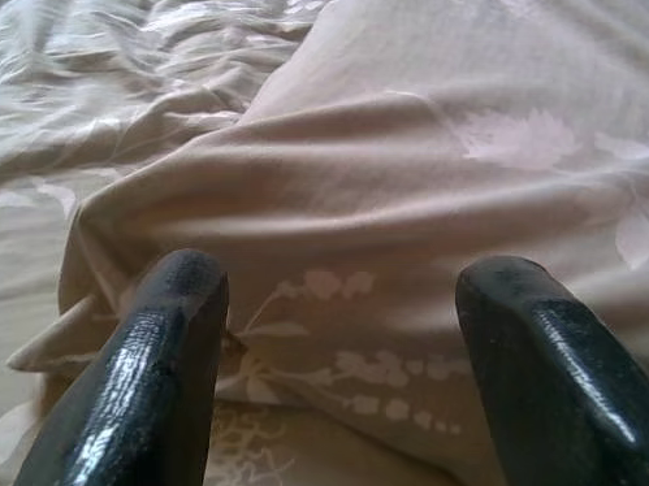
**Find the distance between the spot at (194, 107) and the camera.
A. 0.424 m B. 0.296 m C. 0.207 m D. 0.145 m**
A.

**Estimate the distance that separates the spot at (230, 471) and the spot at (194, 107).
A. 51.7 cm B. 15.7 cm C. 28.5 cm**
C.

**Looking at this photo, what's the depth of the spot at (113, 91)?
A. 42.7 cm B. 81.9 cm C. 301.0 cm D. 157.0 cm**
A.

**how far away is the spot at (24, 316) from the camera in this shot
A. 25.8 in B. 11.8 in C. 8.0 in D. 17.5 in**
B.

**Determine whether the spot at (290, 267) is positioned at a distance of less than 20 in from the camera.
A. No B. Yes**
B.

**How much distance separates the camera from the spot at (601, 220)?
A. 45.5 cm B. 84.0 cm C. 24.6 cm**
C.

